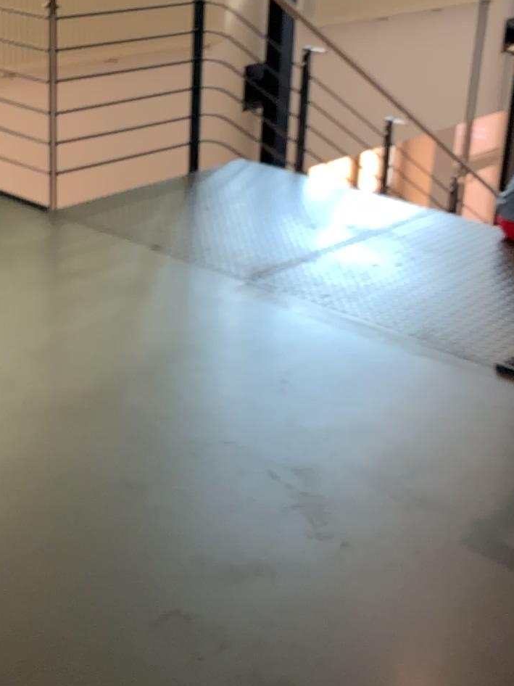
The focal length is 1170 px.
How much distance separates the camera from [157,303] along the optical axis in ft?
13.2

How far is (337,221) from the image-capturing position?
4883 millimetres

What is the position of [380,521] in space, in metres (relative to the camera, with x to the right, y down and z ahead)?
(0.29, 0.42, 2.85)

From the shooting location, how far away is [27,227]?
468cm

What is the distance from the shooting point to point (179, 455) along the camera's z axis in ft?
10.1

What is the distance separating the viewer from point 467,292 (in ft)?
14.0

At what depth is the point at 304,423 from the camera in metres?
3.29

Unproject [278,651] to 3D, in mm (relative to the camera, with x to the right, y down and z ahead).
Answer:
(40, 611, 2379)

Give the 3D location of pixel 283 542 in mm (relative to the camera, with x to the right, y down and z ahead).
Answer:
(59, 458, 2736)

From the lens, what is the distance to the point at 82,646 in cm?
235

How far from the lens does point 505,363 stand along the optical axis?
3.73m

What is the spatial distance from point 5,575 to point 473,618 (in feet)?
3.28

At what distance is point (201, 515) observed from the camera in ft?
9.25
